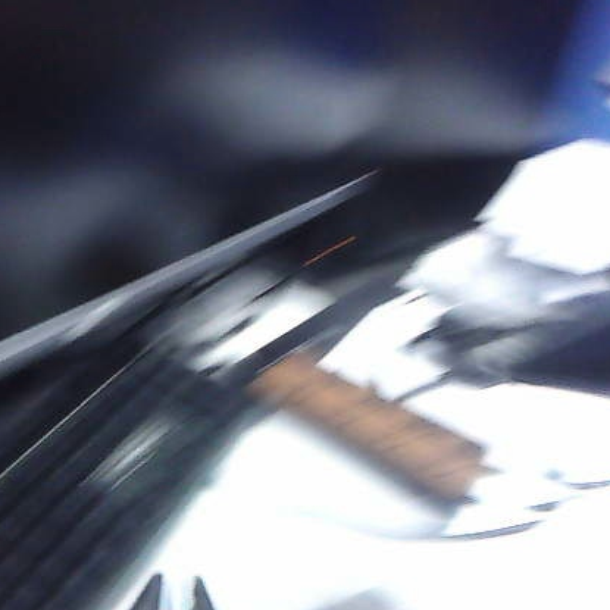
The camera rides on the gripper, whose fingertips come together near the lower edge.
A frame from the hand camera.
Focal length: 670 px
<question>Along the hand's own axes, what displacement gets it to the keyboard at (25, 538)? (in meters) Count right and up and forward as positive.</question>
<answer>[-0.127, -0.242, 0.233]</answer>
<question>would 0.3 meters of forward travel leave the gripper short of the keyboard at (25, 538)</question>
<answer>No.</answer>
